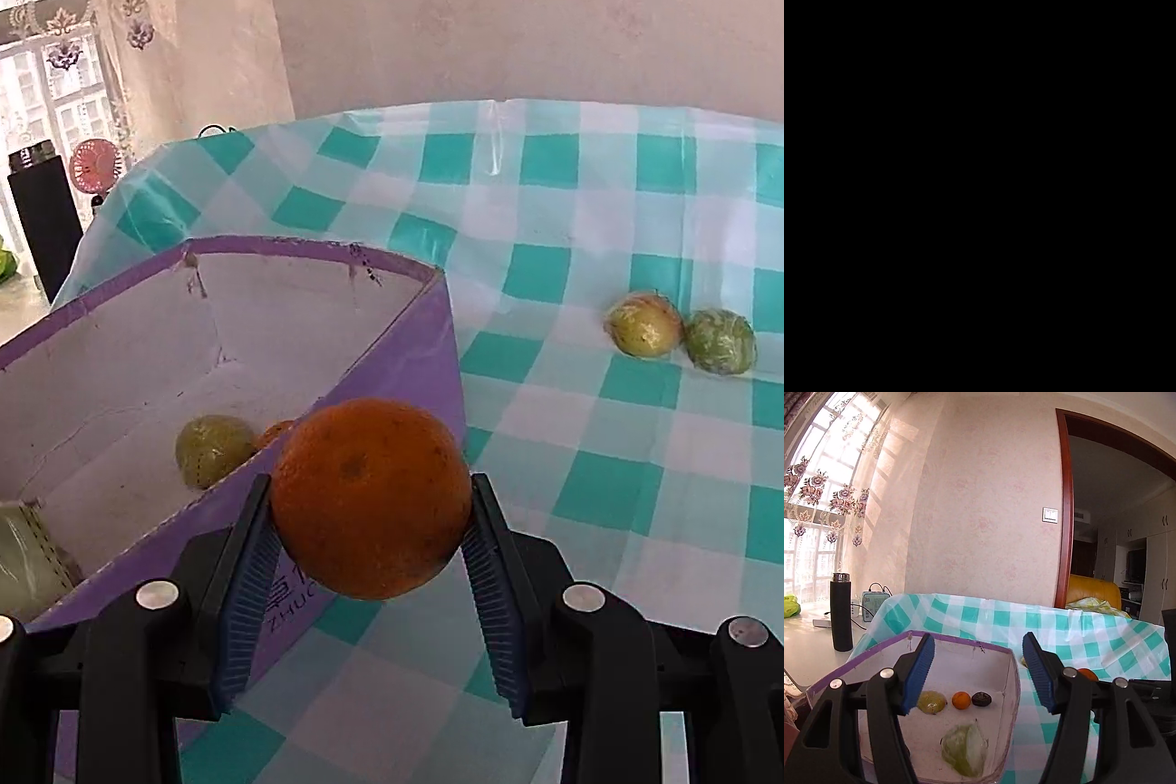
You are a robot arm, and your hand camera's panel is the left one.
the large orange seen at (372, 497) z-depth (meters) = 0.101
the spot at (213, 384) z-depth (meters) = 0.458
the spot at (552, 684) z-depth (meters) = 0.068
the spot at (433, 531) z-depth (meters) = 0.103
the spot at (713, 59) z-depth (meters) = 0.622
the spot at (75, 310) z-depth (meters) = 0.368
